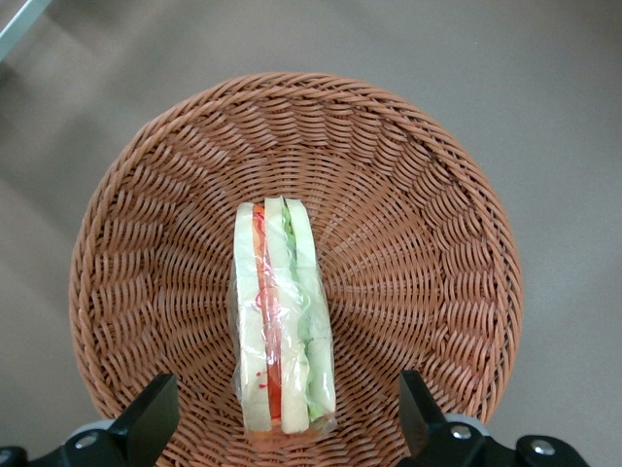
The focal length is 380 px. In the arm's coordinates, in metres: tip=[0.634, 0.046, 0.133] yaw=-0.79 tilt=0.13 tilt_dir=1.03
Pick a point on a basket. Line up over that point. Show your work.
Basket: pixel (418, 257)
Spot straight below the gripper: (291, 341)
Error right in the image ≈ 0.087 m
Error up in the image ≈ 0.034 m
Image right, in the arm's axes = (cos(yaw), sin(yaw)) = (cos(-0.79), sin(-0.79)) = (0.704, -0.710)
Image up, in the arm's axes = (-sin(yaw), cos(yaw)) = (0.710, 0.704)
Move = error right * image right + error up * image up = 0.087 * (0.704, -0.710) + 0.034 * (0.710, 0.704) = (0.085, -0.038) m
New position = tip + move = (0.634, 0.046) + (0.085, -0.038) = (0.719, 0.008) m
Length of the move = sqrt(0.085^2 + (-0.038)^2) = 0.093 m
Lined up already (within 0.02 m)? 0.093 >= 0.02, so no
